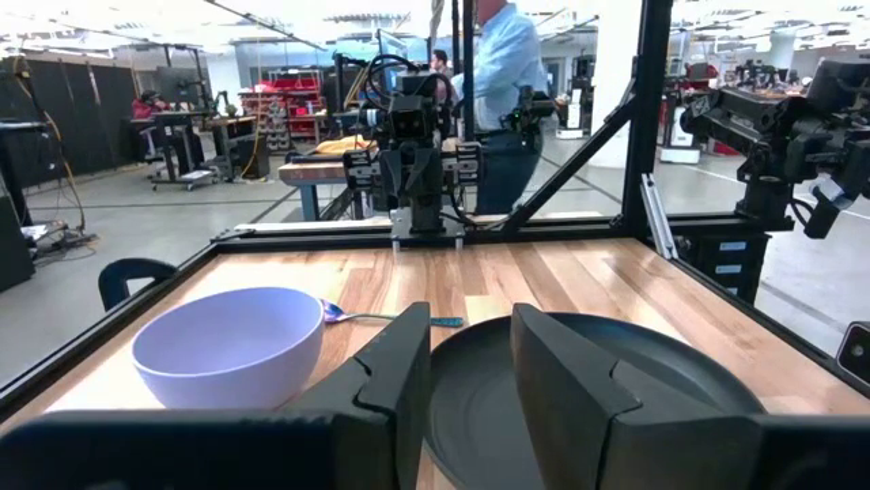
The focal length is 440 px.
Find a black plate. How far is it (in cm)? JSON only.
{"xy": [479, 444], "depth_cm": 33.1}
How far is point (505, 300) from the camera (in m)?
0.568
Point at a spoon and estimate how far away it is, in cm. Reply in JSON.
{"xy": [333, 313], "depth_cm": 53.4}
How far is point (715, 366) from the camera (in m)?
0.369
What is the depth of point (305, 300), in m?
0.415
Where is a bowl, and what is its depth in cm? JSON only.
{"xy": [227, 349], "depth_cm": 41.7}
